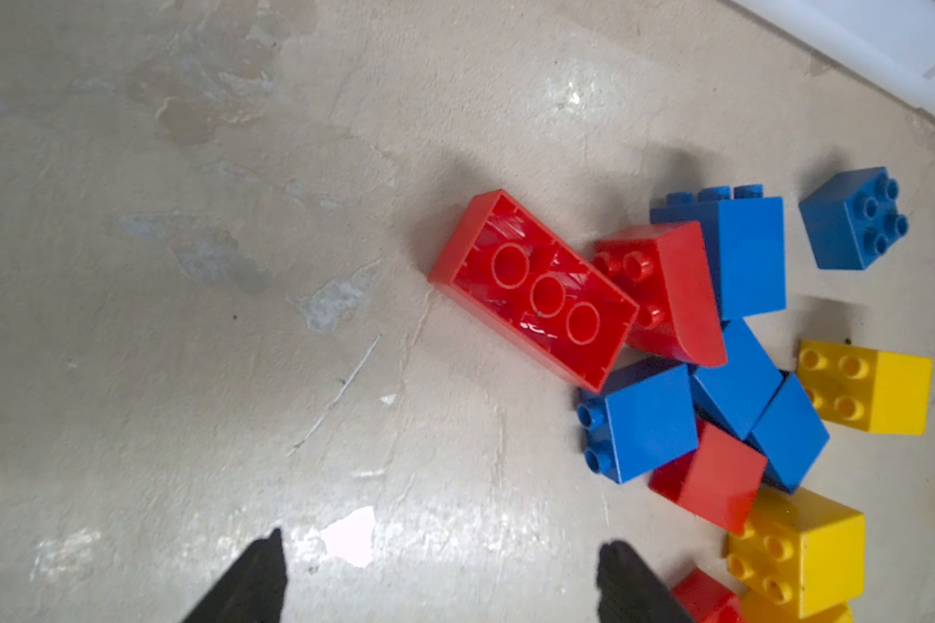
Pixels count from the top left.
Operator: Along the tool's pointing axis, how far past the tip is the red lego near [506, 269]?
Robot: Approx. 84 mm.
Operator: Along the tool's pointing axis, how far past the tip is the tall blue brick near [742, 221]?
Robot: Approx. 106 mm.
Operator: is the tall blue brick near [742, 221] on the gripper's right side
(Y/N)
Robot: Y.
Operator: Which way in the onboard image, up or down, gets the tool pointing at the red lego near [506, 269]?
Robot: Up.
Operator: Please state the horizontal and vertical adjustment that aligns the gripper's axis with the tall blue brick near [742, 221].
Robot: Right by 105 mm / up by 24 mm.
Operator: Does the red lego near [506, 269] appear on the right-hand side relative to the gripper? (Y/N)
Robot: Y.
